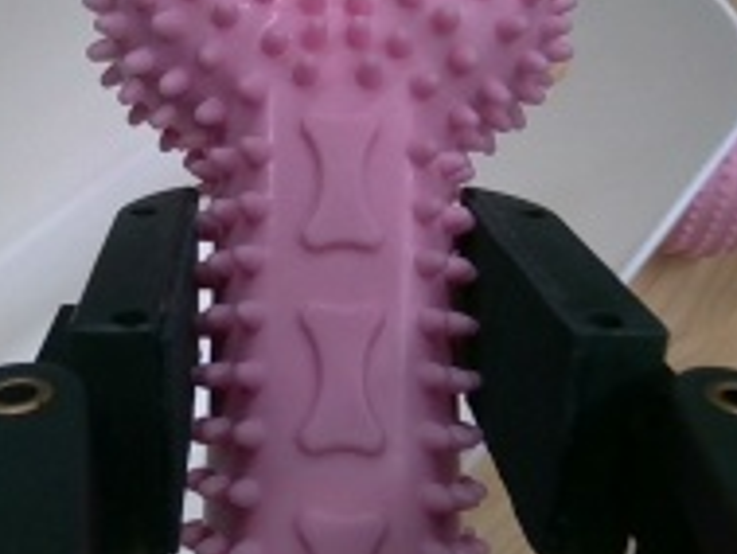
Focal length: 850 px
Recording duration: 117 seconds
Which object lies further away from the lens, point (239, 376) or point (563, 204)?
point (563, 204)

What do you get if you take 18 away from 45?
27

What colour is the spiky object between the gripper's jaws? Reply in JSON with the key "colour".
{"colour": "pink"}

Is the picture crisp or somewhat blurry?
Somewhat blurry

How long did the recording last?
117 seconds

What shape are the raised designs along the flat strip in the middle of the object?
Bone shapes

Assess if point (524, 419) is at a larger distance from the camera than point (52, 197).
no

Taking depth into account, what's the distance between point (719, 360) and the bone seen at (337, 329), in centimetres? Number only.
28.5

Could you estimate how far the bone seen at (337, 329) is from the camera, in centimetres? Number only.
7.9

